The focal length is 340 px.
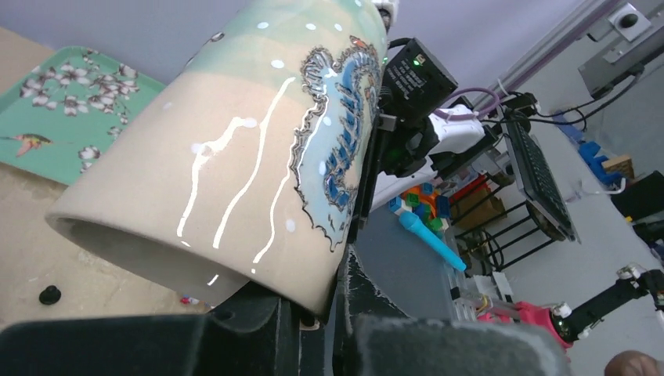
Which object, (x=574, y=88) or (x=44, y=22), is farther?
(x=574, y=88)

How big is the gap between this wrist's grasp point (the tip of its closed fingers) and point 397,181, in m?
0.439

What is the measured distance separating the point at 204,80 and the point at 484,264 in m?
2.671

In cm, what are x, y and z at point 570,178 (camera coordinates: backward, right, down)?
(-235.0, 164.4, -8.9)

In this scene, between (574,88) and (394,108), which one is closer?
(394,108)

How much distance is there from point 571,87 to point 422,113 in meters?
2.707

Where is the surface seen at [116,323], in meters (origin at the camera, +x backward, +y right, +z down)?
(-0.033, -0.022, 0.013)

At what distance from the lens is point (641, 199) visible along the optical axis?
208.7cm

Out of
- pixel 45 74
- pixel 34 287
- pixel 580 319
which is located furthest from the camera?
pixel 580 319

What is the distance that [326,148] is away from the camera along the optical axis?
11.1 centimetres

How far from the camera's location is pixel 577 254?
212.5 cm

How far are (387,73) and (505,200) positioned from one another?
2.641 m

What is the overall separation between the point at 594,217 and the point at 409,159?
93.82 inches

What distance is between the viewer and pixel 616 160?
2306mm

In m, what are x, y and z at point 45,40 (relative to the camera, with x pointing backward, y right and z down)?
(-0.645, -0.566, -0.291)

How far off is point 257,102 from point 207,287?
3.84 inches

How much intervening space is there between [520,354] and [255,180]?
7.5cm

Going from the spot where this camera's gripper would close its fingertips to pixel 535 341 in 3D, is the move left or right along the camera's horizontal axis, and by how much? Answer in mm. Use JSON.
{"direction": "right", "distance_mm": 27}

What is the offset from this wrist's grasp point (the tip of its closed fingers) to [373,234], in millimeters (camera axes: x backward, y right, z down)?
(-694, 99, 85)

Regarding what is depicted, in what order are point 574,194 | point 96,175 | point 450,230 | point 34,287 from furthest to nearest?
point 574,194
point 450,230
point 34,287
point 96,175

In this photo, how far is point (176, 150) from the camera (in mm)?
89

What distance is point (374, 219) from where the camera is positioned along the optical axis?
878 mm

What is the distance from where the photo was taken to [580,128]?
2.666 m

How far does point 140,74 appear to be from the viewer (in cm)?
69.4

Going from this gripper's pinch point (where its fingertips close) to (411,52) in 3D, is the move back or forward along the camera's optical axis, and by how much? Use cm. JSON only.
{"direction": "forward", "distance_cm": 11.4}

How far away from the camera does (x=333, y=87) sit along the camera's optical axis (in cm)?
12.1

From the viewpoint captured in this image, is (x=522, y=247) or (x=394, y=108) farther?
(x=522, y=247)
